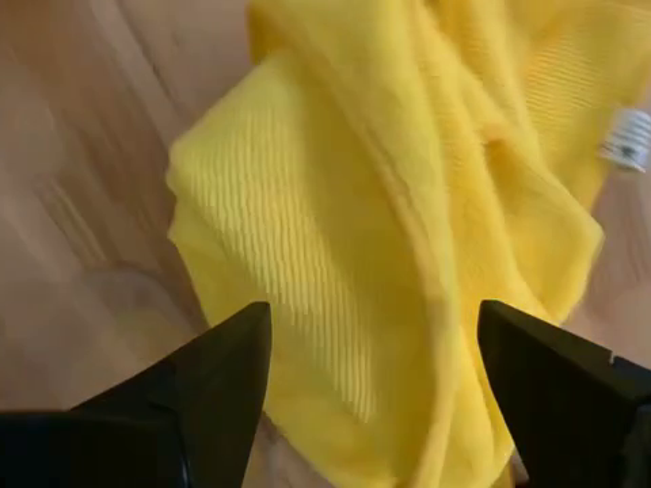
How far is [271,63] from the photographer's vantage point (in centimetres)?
14.2

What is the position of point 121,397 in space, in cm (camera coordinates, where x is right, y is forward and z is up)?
(-2.8, 6.2, -2.1)

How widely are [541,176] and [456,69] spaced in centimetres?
5.2

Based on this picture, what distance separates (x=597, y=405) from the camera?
6.4 centimetres

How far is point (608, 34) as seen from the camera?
155mm

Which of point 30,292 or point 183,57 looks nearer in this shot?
point 183,57

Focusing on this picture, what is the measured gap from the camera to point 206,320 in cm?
20.6

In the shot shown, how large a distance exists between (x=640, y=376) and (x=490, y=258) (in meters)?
0.094

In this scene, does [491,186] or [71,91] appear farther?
[71,91]

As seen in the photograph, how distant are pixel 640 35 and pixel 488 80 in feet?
0.203

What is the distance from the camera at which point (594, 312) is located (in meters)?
0.208

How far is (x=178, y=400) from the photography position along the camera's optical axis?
61 mm

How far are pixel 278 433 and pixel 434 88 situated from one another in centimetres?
18.4

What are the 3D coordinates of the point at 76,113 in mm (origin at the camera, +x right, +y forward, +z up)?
(-98, 176, 52)

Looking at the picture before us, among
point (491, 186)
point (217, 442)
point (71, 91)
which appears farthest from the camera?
point (71, 91)

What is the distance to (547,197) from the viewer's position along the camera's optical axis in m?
0.161

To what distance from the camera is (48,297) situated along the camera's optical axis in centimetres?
20.4

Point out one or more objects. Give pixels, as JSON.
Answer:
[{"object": "cloth", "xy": [399, 232]}]
